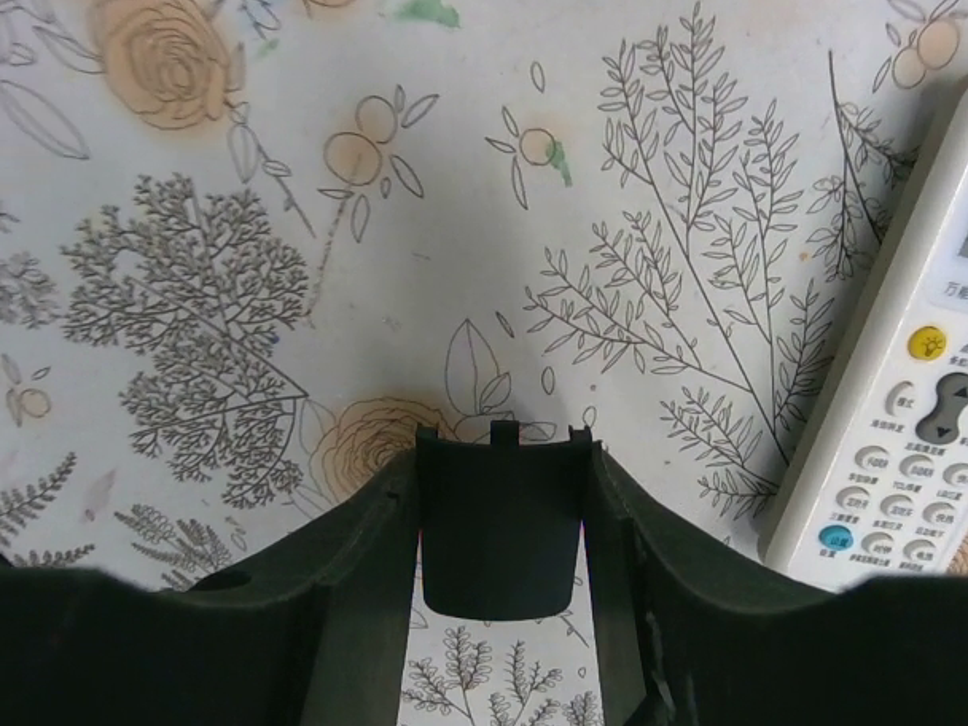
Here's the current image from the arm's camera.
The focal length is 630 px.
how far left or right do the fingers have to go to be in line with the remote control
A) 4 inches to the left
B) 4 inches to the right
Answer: B) 4 inches to the right
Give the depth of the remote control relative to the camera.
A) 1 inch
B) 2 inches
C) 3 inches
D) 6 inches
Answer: D) 6 inches
